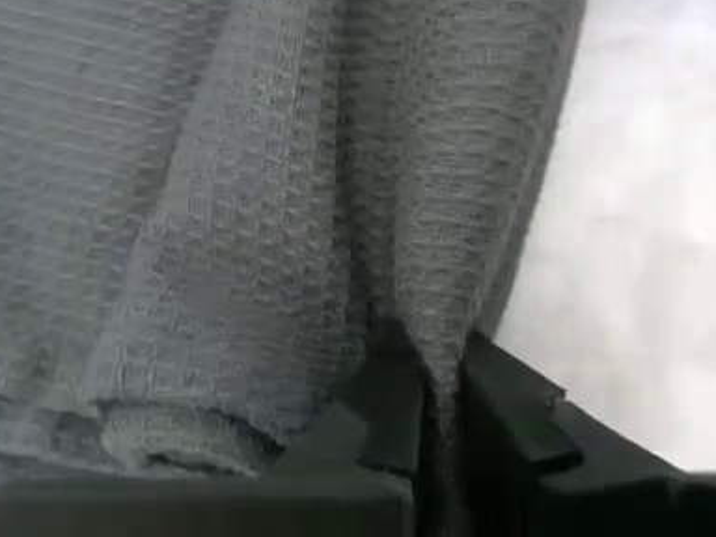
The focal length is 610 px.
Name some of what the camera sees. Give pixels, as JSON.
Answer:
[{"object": "towel", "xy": [433, 297]}]

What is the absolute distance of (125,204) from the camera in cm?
12.4

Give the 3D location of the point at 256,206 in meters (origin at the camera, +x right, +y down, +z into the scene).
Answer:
(-0.017, -0.011, 0.103)

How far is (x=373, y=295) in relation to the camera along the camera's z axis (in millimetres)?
109

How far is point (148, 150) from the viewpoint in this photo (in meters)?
0.126

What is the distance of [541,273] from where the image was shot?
5.19 inches

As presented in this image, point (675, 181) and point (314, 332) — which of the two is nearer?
point (314, 332)

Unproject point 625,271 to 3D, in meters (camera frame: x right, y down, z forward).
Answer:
(0.059, 0.001, 0.133)

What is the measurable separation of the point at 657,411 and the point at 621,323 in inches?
0.80

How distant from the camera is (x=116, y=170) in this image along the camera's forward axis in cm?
12.5

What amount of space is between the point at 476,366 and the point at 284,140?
5.0cm

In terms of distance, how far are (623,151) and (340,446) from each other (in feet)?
0.345

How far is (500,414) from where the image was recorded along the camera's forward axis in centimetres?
7.0

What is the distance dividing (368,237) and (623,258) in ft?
0.203

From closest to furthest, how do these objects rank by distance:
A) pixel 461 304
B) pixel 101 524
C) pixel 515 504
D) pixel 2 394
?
pixel 101 524 → pixel 515 504 → pixel 461 304 → pixel 2 394

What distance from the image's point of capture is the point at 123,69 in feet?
0.418

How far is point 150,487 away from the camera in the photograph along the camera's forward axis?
1.42 inches

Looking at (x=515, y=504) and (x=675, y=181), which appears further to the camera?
(x=675, y=181)
